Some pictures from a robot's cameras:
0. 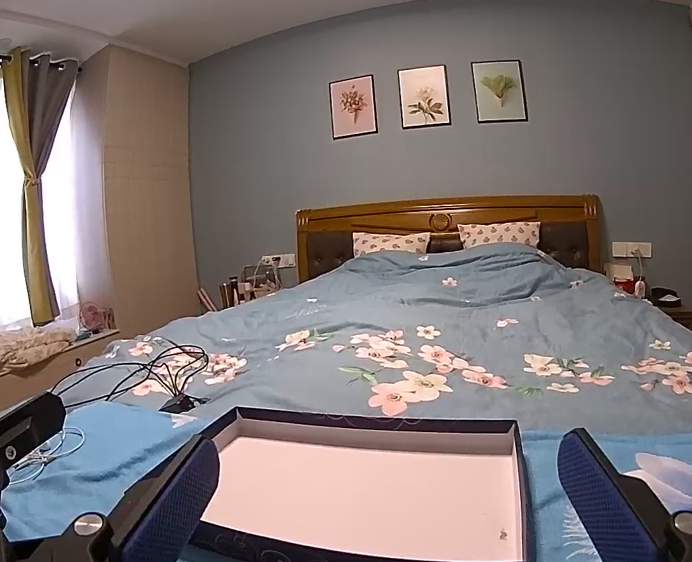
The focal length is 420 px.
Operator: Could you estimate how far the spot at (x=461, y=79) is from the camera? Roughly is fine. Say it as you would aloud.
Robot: Seven feet.
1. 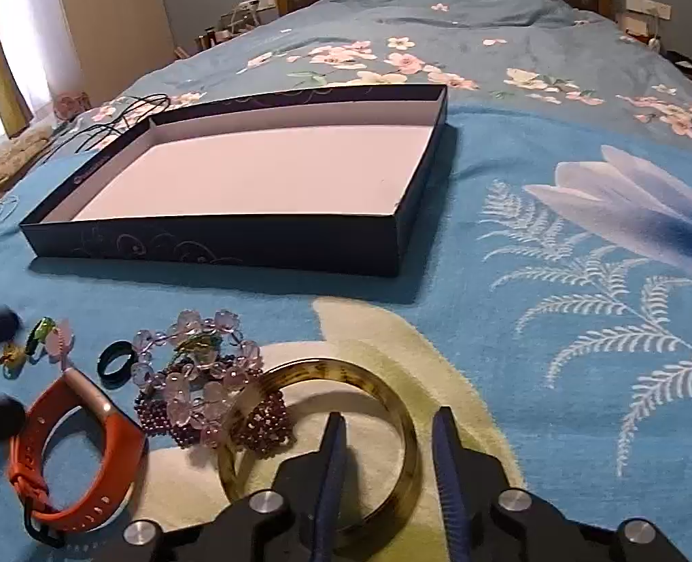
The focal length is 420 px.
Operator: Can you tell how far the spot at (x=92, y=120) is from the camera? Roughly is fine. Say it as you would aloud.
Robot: Three feet.
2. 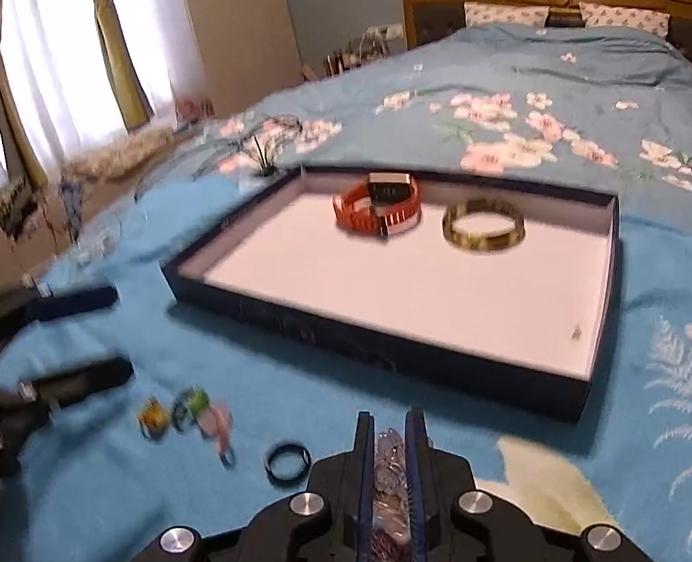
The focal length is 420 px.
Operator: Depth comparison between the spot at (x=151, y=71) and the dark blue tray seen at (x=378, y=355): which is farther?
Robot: The spot at (x=151, y=71).
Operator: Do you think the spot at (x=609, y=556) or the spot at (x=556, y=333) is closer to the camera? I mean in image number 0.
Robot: The spot at (x=609, y=556).
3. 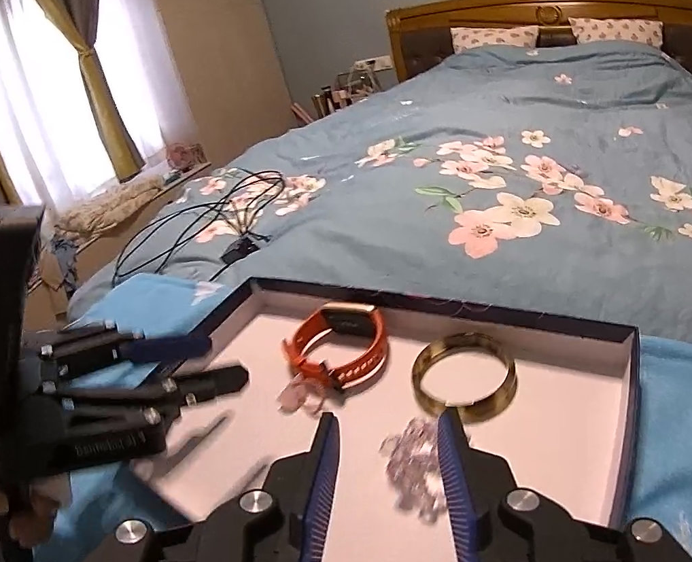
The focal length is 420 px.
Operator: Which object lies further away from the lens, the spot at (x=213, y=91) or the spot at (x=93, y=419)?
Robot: The spot at (x=213, y=91).
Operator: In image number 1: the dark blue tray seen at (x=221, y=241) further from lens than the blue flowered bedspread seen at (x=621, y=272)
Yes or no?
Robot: Yes.
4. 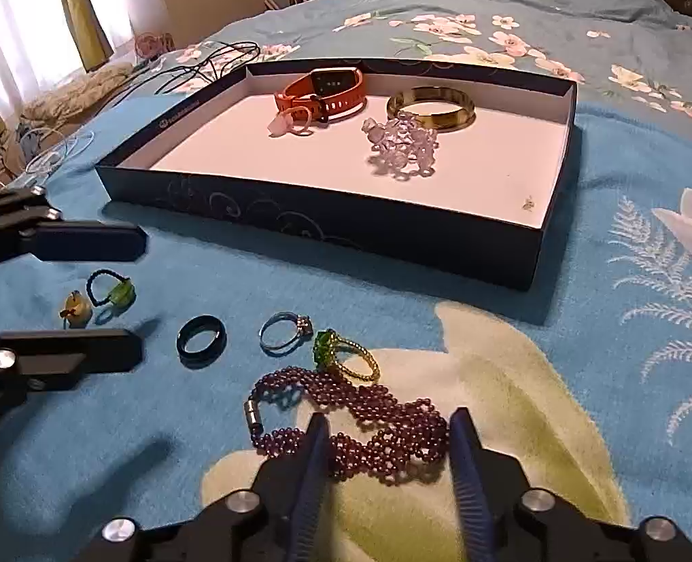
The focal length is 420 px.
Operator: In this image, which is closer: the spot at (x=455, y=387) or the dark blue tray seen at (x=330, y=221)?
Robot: The spot at (x=455, y=387).
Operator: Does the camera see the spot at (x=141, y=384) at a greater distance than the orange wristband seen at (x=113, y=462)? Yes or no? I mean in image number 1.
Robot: Yes.
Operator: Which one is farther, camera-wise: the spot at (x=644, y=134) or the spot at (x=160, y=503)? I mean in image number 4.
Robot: The spot at (x=644, y=134).
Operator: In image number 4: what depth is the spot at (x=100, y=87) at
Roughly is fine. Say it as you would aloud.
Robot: Six feet.
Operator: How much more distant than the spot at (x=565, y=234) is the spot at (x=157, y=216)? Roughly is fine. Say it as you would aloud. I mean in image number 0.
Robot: Two feet.
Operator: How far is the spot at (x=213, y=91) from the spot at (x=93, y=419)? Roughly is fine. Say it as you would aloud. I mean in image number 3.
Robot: Nine feet.
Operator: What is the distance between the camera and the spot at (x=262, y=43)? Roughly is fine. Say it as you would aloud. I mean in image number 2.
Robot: Eight feet.
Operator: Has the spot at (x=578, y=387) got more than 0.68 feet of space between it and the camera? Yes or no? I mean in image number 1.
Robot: No.
